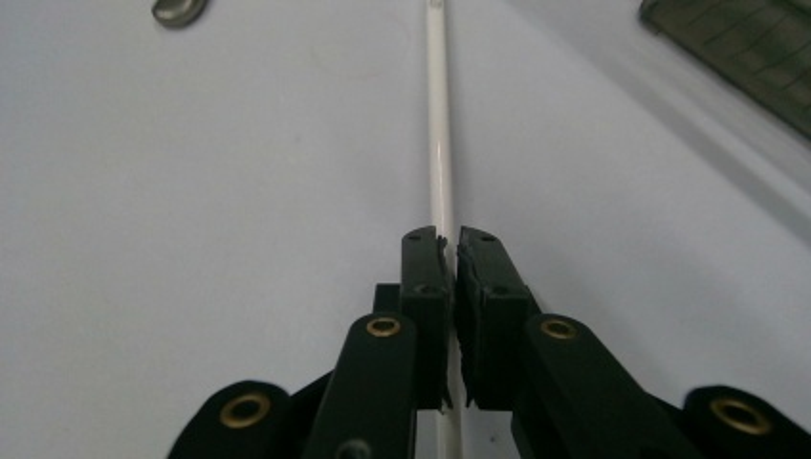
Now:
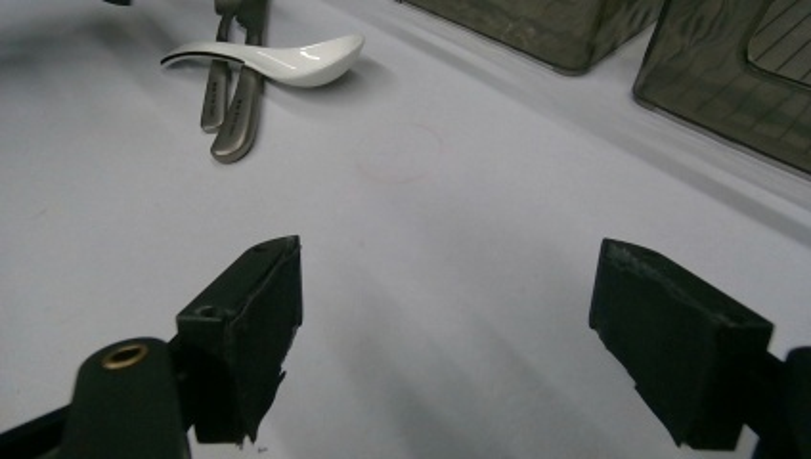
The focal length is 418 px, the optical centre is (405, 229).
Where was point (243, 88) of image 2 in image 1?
out of view
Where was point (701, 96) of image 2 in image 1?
[711, 24]
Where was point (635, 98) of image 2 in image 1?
[641, 18]
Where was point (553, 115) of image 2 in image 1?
[543, 25]
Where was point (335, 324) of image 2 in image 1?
[251, 219]
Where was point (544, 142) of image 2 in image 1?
[523, 55]
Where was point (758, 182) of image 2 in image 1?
[742, 135]
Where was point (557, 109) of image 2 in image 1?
[549, 19]
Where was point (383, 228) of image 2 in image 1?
[323, 126]
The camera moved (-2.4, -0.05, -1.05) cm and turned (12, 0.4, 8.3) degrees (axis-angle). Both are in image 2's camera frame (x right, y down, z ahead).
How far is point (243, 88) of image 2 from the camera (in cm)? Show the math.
Match in image 1: out of view, so can't triangulate
Depth by eye ≈ 22.0 cm
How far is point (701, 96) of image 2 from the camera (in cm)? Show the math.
Match in image 1: (711, 24)
Lens distortion: small
Without the rotation = (711, 24) rotated by (-12, -0.4, -8.3) degrees = (658, 87)
Disparity in x = 658 - 701 = -43 px
Pixels from centre = 658 - 405 = 253 px
Depth = (focal length · move right - pixels from centre · move ahead) / disparity = (418 · (-2.4) - 253 · (-1.05)) / (-43) = (-1003.2 - (-265.65)) / (-43) = -737.55 / (-43) = 17.2 cm
